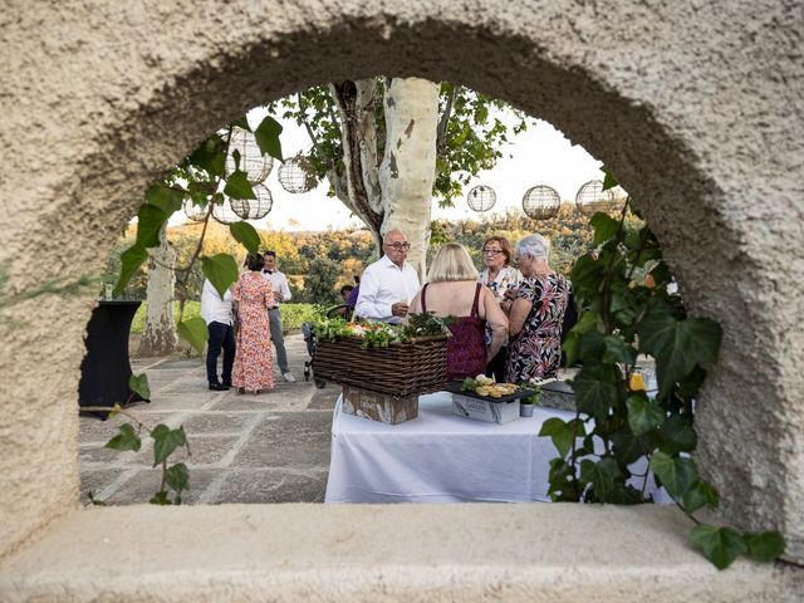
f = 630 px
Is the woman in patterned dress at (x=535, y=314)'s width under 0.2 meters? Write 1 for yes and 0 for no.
0
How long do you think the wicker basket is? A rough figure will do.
0.7 meters
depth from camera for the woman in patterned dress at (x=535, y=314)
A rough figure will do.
4.1 meters
